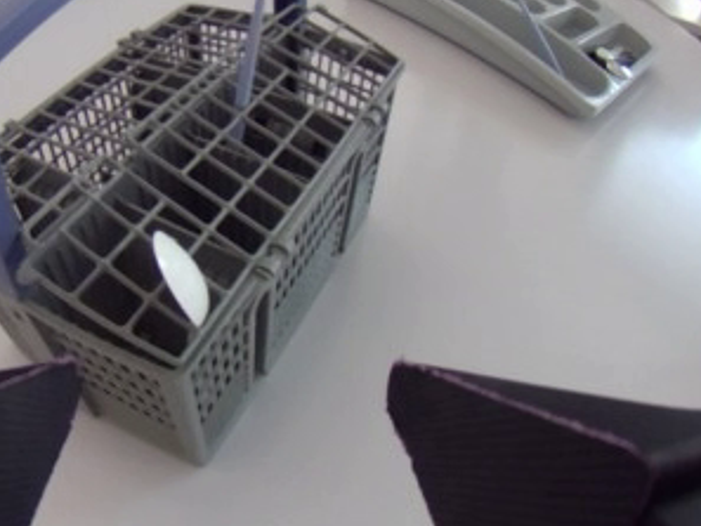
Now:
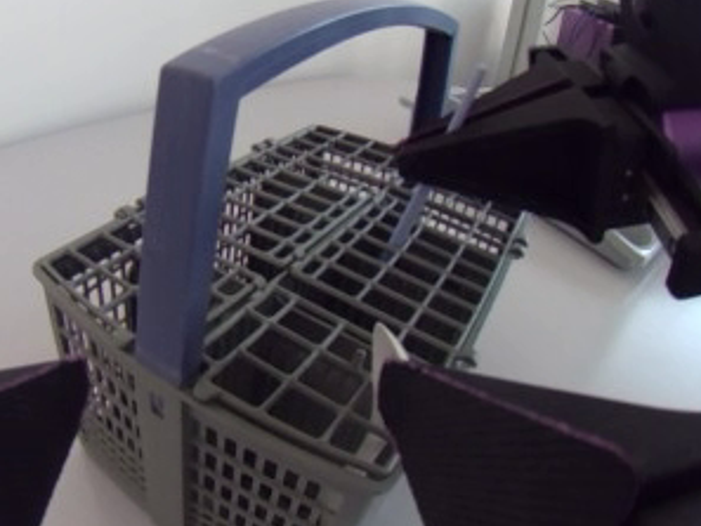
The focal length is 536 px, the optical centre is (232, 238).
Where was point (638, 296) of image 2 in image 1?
[590, 146]
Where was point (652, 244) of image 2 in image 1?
[608, 92]
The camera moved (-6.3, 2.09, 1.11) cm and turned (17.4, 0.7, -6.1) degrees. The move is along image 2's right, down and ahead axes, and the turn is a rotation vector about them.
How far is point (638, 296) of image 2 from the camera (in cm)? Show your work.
In image 1: (590, 146)
Lens distortion: too large to triangulate
Estimated depth ≈ 40.2 cm
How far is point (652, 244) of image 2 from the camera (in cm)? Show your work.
In image 1: (608, 92)
Lens distortion: too large to triangulate
Estimated depth ≈ 42.9 cm
